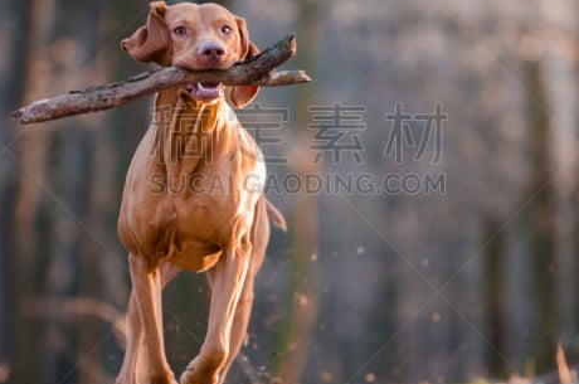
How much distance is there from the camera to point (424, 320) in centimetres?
3515

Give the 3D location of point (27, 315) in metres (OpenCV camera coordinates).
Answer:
(-3.98, 1.87, 17.97)

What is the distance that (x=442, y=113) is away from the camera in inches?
966

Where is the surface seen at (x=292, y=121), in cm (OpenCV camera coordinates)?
(6, -125, 2086)

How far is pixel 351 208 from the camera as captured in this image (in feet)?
106

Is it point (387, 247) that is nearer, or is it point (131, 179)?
point (131, 179)

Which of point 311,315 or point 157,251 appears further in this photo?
point 311,315

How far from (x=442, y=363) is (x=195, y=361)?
25.1 meters

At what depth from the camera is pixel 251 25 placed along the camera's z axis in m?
24.0

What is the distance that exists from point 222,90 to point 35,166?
1394 centimetres

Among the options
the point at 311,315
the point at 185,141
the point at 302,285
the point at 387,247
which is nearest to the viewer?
the point at 185,141

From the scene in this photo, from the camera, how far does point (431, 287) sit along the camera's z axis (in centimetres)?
3456

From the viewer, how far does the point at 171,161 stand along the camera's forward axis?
20.7ft

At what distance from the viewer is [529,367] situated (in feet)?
34.7

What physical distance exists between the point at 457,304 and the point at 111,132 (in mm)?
18937

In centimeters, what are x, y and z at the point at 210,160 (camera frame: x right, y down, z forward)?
(-42, -17, 636)

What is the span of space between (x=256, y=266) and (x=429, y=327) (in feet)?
96.8

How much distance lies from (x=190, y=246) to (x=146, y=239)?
0.26 metres

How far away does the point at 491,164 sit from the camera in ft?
82.7

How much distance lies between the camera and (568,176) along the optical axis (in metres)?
24.0

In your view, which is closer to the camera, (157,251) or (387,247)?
(157,251)

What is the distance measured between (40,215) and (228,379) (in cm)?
1104

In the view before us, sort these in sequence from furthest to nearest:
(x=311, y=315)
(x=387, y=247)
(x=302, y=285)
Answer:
(x=387, y=247) → (x=311, y=315) → (x=302, y=285)
